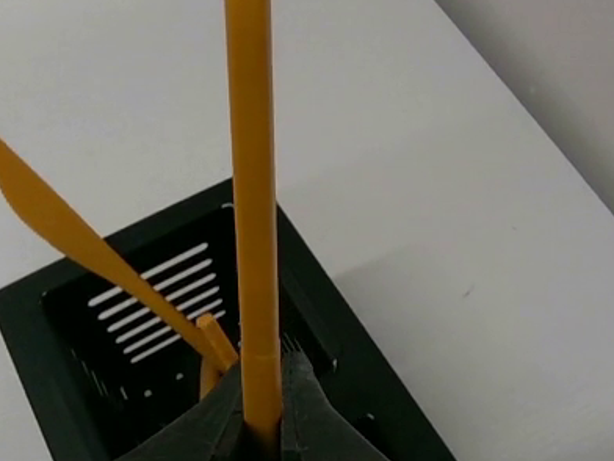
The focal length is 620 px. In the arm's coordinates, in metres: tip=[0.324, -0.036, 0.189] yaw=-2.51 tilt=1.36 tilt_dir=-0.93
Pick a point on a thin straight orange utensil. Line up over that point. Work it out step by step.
Thin straight orange utensil: pixel (259, 377)
Going straight down, the gripper lands at: (271, 366)
Error right in the picture: about 0.002 m
Error up in the picture: about -0.019 m
Picture right, in the arm's axes = (cos(yaw), sin(yaw)) = (cos(-2.51), sin(-2.51)) = (-0.807, -0.590)
Picture up, in the arm's axes = (-sin(yaw), cos(yaw)) = (0.590, -0.807)
Move = error right * picture right + error up * picture up = 0.002 * (-0.807, -0.590) + (-0.019) * (0.590, -0.807) = (-0.013, 0.014) m
Target = tip + move = (0.324, -0.036) + (-0.013, 0.014) = (0.311, -0.022) m
Distance to move = sqrt((-0.013)^2 + 0.014^2) = 0.019 m
Lined up already (within 0.02 m)? 0.019 < 0.02, so yes
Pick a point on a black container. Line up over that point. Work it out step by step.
Black container: pixel (85, 323)
Going straight down, the gripper lands at: (271, 366)
Error right in the picture: about -0.076 m
Error up in the picture: about 0.043 m
Picture right, in the arm's axes = (cos(yaw), sin(yaw)) = (cos(-2.51), sin(-2.51)) = (-0.807, -0.590)
Picture up, in the arm's axes = (-sin(yaw), cos(yaw)) = (0.590, -0.807)
Move = error right * picture right + error up * picture up = -0.076 * (-0.807, -0.590) + 0.043 * (0.590, -0.807) = (0.087, 0.010) m
Target = tip + move = (0.324, -0.036) + (0.087, 0.010) = (0.411, -0.026) m
Distance to move = sqrt(0.087^2 + 0.010^2) = 0.088 m
Lined up already (within 0.02 m)? 0.088 >= 0.02, so no
